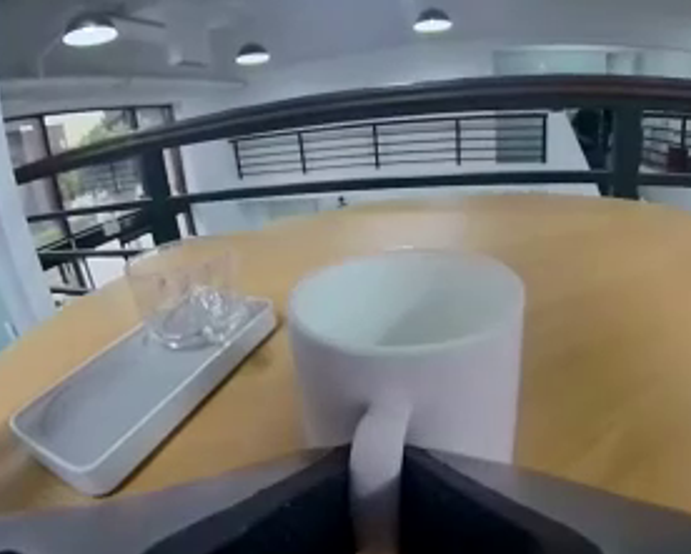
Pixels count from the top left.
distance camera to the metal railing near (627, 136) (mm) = 689
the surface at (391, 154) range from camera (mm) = 5888
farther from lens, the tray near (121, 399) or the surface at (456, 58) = surface at (456, 58)
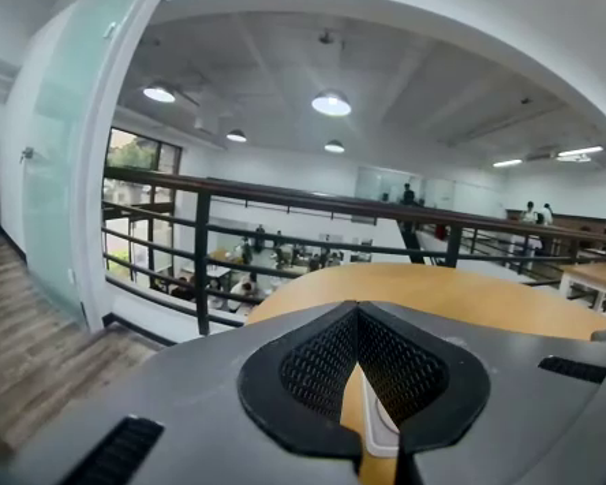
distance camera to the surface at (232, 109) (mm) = 4248
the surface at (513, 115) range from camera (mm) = 2343
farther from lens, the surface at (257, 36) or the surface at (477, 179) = surface at (477, 179)
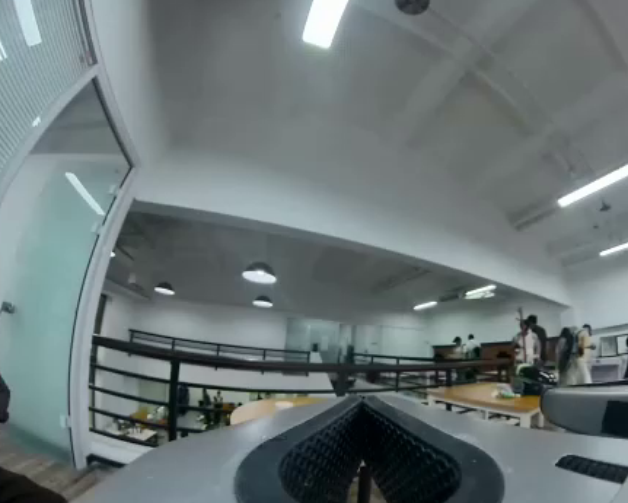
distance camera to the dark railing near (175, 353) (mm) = 1432
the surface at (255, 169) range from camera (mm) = 2143
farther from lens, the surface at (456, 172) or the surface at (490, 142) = surface at (456, 172)
